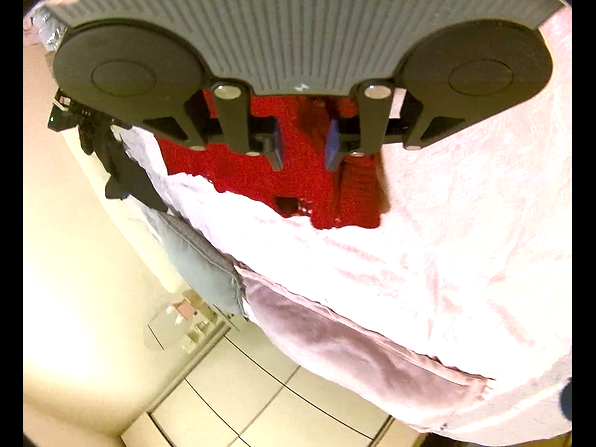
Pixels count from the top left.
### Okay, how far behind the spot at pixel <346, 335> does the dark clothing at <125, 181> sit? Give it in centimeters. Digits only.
35.0

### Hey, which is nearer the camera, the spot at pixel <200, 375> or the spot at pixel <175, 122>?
spot at pixel <175, 122>

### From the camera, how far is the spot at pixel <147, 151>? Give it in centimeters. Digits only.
65.0

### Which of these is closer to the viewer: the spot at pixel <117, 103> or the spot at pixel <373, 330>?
spot at pixel <117, 103>

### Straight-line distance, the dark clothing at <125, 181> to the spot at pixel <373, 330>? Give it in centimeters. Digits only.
103.8

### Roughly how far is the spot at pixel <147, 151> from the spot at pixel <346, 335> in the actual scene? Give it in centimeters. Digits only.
74.0

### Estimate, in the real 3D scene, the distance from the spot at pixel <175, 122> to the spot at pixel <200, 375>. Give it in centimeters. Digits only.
248.7

